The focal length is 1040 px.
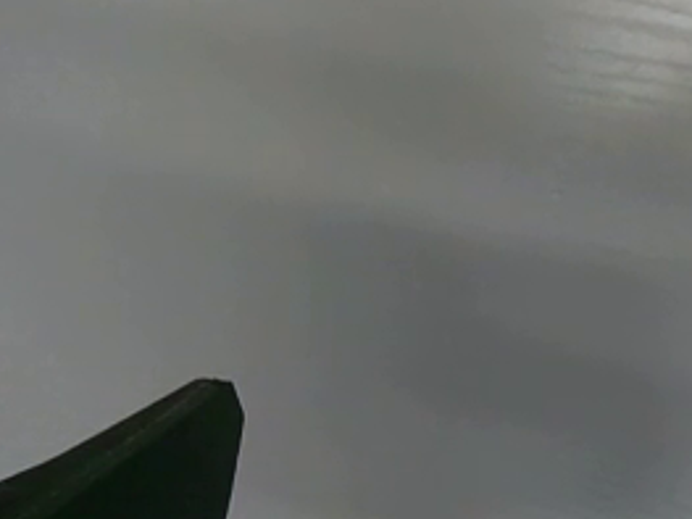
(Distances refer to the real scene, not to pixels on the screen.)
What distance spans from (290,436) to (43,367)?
73 mm

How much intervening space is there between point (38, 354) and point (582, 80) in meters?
0.167

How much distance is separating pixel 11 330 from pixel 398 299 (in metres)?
0.111

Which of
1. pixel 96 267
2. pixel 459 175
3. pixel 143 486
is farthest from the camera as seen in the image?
pixel 96 267

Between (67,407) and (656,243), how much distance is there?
0.168 metres

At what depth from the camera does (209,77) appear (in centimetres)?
27.7

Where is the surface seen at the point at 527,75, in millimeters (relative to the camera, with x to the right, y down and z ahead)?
(44, -45, 249)

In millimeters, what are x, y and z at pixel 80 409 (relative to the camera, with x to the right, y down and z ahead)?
(-71, 41, 304)

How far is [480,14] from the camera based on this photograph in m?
0.251

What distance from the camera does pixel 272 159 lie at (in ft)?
0.900

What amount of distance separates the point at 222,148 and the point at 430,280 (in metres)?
0.064

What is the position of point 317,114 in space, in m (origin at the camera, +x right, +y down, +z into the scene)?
(-0.006, -0.037, 0.269)

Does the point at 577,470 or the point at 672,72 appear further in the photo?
the point at 577,470

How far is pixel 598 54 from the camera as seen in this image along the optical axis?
242 millimetres

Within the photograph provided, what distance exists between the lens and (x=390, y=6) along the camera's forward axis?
25.8 cm

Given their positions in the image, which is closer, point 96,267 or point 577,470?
point 577,470

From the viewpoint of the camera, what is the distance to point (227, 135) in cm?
27.8

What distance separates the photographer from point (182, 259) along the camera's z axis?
0.287 metres

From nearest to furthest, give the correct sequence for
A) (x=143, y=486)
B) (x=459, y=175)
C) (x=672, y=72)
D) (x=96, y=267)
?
(x=143, y=486), (x=672, y=72), (x=459, y=175), (x=96, y=267)

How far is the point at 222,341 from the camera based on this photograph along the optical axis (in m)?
0.286

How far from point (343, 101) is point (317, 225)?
0.032 metres

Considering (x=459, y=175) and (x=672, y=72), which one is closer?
(x=672, y=72)

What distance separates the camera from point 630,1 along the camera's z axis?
0.238m
